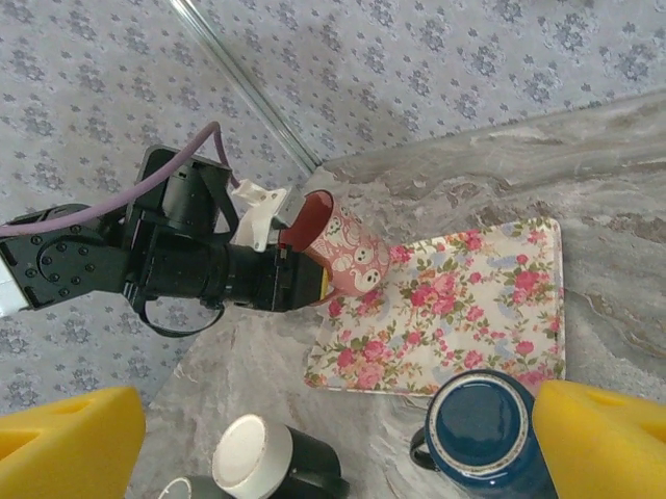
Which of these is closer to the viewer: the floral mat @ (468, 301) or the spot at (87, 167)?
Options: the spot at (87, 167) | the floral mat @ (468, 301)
the floral mat @ (468, 301)
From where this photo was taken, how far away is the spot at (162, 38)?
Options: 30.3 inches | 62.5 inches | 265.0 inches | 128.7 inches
30.3 inches
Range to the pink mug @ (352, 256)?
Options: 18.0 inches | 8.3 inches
18.0 inches
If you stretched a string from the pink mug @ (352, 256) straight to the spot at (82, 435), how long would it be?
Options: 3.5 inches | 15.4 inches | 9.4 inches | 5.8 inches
15.4 inches
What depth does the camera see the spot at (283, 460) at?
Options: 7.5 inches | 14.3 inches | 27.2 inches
14.3 inches
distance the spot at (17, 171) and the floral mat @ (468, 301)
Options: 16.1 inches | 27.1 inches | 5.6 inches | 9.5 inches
27.1 inches
